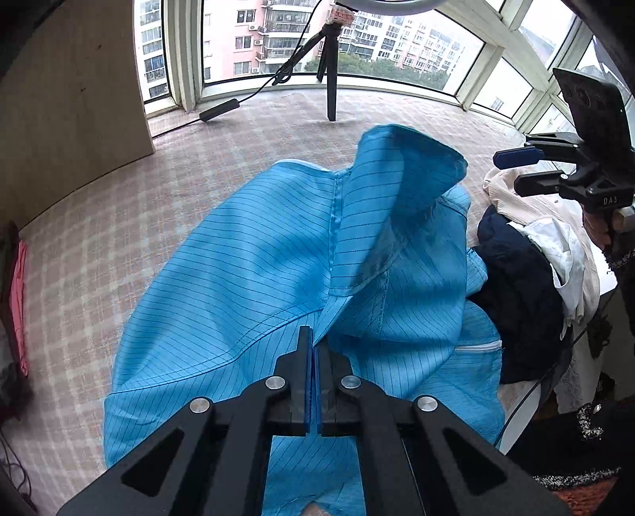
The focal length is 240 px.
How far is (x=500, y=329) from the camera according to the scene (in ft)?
0.73

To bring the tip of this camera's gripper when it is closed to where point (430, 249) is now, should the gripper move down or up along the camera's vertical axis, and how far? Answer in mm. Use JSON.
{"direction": "up", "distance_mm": 46}

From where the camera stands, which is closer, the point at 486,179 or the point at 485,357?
the point at 485,357

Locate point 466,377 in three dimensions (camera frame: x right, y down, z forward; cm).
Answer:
(15.8, 11.6, 19.9)

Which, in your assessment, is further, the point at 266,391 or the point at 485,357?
the point at 485,357

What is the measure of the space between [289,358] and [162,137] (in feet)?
1.37

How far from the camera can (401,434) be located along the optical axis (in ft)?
0.20

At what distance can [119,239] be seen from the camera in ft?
0.73

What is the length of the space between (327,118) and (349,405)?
45.4 cm

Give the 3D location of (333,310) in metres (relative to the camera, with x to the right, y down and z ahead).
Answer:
(0.009, 0.021, 0.115)

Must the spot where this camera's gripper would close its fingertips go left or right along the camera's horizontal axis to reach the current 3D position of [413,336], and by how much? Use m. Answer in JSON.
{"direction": "right", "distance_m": 0.059}

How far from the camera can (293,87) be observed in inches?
16.82

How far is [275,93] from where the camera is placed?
413 mm

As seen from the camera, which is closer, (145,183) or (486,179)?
(145,183)

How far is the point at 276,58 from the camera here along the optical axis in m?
0.38

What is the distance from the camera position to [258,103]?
385 mm

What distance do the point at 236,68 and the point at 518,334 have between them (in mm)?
666

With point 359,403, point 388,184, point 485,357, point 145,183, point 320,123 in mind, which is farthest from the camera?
point 320,123

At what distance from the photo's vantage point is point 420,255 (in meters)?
0.14

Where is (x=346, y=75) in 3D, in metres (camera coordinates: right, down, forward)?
(0.081, -0.491, 0.480)

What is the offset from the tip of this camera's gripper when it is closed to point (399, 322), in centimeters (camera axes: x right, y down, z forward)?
(5.0, -0.2, 0.3)

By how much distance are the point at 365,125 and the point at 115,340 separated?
1.672 ft

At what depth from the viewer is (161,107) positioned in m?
0.33

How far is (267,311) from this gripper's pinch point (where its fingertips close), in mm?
30

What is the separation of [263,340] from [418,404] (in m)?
0.10

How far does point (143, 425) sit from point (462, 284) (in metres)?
0.26

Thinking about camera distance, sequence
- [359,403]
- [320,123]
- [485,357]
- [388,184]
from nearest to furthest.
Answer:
[359,403] → [388,184] → [485,357] → [320,123]
